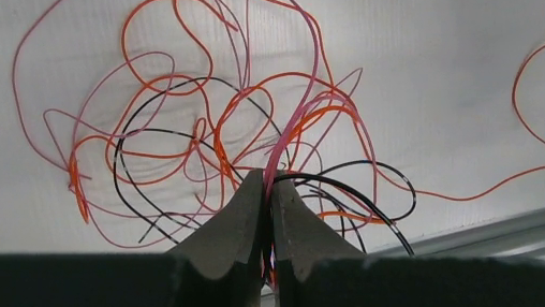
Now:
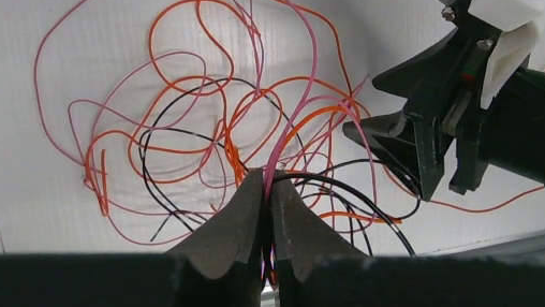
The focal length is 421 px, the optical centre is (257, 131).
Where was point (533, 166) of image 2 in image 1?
moved
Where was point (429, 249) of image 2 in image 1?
[413, 235]
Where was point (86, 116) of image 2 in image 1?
[63, 120]
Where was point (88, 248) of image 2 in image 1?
[73, 248]
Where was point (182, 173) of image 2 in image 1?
[164, 172]
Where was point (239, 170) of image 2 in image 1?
[222, 167]
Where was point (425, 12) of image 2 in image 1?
[413, 2]
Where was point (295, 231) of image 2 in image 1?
on the gripper
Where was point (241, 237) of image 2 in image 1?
on the gripper
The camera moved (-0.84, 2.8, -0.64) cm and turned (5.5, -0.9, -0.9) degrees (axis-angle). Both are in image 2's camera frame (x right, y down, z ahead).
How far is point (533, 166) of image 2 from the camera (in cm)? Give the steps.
Match in image 1: it moved, so can't triangulate
Depth ≈ 20.8 cm
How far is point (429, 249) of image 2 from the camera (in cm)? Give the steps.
Match in image 1: (413, 235)
Lens distortion: small
Without the rotation = (413, 235) rotated by (-5.5, 0.9, 0.9) degrees = (423, 282)
Parallax in y = 282 - 249 = 33 px
Pixels from centre = 282 - 131 = 151 px
Depth = (focal length * move down - pixels from centre * move ahead) / parallax = (421 * 2.8 - 151 * (-0.64)) / 33 = (1178.8 - (-96.64)) / 33 = 1275.44 / 33 = 38.6 cm
